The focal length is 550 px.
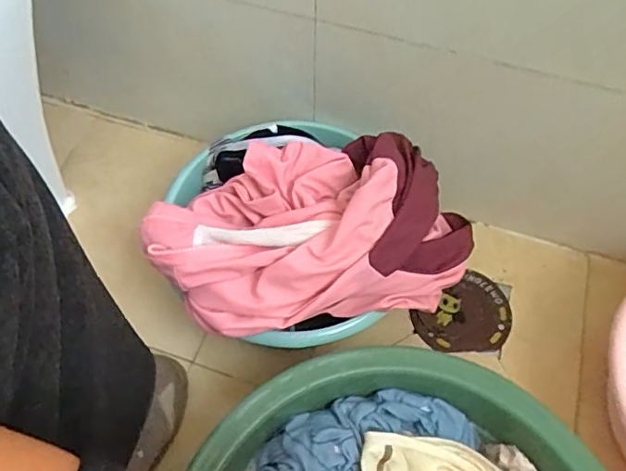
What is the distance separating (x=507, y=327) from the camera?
675 millimetres

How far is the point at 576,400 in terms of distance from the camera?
62.3 centimetres

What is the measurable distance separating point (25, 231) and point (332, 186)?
0.313 meters

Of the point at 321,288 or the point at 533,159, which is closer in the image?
the point at 321,288

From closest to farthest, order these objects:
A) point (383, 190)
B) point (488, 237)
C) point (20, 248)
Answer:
point (20, 248), point (383, 190), point (488, 237)

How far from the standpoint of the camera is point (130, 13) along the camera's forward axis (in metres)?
0.685

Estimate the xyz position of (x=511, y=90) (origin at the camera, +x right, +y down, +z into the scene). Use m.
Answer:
(0.200, -0.146, 0.554)

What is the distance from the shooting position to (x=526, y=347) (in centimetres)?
66.3

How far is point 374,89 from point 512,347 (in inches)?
13.65

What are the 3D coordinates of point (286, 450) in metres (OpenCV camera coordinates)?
(-0.023, 0.188, 0.483)

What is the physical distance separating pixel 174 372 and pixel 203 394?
0.053m

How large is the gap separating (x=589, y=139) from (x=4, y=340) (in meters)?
0.543

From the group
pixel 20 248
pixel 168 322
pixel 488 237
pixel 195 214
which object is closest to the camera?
pixel 20 248

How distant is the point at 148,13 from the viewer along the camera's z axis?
685mm

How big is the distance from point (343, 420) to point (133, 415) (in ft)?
0.605

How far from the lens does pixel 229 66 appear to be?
0.782 metres

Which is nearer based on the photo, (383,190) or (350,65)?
(383,190)

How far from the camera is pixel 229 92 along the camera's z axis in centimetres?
82.6

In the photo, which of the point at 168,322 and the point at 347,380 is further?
the point at 168,322

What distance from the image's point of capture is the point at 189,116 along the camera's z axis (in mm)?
867

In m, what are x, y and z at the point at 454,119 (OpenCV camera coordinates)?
(0.158, -0.130, 0.615)

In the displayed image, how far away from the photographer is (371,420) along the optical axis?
0.506m

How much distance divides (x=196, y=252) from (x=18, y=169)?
0.697 ft
